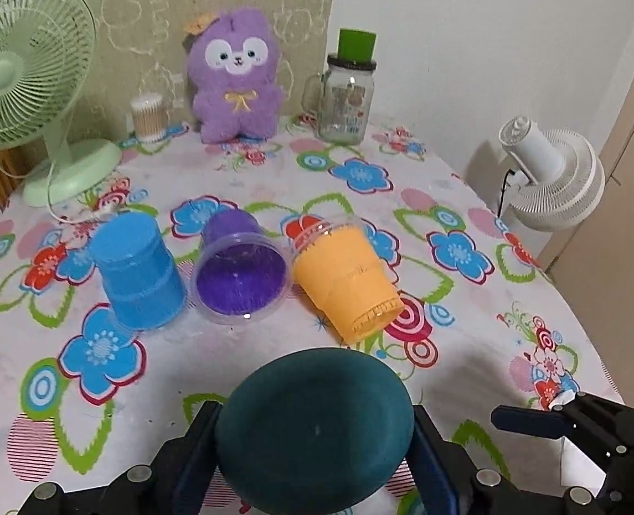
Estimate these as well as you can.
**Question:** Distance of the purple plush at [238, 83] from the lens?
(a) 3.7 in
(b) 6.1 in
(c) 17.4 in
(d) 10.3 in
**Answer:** c

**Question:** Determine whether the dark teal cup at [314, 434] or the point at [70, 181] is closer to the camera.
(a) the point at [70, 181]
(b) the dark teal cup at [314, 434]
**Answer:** b

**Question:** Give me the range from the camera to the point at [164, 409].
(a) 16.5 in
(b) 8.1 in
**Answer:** b

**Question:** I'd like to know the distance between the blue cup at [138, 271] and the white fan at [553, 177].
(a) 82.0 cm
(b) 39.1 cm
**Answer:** a

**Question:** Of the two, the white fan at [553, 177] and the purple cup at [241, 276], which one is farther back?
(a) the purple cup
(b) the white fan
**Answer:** b

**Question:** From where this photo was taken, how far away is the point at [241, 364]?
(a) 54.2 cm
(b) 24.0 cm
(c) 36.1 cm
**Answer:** b

